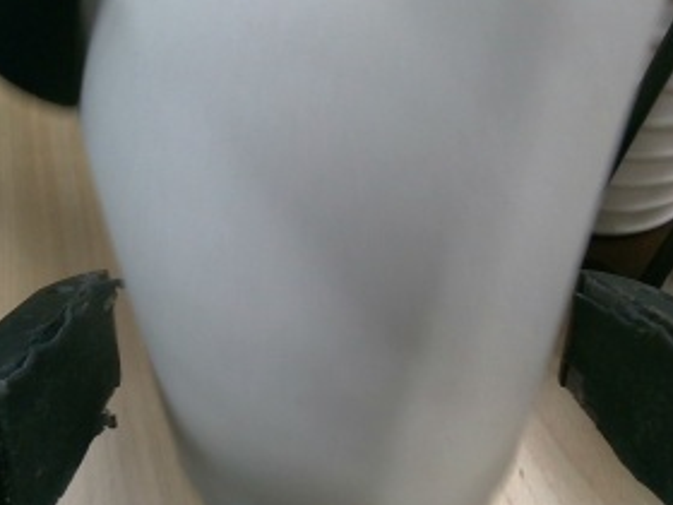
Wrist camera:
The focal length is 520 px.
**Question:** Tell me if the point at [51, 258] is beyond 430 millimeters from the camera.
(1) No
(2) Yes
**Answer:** 1

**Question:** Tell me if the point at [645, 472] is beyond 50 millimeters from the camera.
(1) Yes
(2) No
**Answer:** 1

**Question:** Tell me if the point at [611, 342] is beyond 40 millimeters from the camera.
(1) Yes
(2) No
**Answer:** 1

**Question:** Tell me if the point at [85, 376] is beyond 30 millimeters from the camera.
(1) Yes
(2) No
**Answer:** 1

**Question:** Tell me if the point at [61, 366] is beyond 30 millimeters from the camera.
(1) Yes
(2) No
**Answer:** 1

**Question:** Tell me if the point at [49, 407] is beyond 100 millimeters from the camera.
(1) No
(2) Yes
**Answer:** 1

